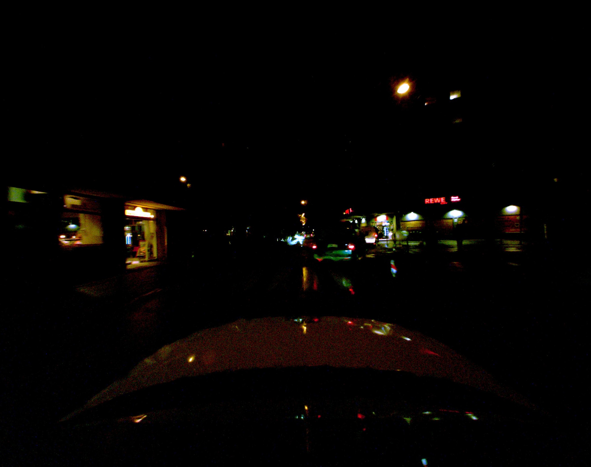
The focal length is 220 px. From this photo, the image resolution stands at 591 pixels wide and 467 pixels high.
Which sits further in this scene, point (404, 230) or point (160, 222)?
point (404, 230)

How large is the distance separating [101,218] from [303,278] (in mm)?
8215

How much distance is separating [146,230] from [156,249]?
3.97 ft

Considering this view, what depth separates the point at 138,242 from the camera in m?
11.6

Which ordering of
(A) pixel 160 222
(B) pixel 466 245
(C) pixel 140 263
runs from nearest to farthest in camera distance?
(C) pixel 140 263
(A) pixel 160 222
(B) pixel 466 245

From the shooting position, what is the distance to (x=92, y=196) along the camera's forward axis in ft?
26.7

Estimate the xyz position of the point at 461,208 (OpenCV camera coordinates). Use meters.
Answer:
(16.82, -2.45, 23.02)

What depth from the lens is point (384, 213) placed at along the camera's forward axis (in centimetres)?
2860

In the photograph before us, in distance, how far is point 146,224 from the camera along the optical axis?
38.9 ft

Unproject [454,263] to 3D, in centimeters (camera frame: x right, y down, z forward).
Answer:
(588, 116, 843)

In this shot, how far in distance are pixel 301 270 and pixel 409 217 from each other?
72.8 feet

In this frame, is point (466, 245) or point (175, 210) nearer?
point (175, 210)

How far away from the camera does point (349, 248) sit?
913 cm

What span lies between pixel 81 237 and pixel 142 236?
306 cm

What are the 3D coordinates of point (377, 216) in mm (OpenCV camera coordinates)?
(10247, -2082, 28985)

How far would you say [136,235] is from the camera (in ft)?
38.2

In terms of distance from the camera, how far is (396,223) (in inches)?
1064

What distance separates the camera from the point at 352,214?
29991mm

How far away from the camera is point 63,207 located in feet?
23.6

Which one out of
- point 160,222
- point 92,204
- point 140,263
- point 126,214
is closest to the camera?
point 140,263

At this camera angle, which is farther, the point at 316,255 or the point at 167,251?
the point at 167,251

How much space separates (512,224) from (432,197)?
769 cm

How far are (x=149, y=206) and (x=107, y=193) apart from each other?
3.34 m
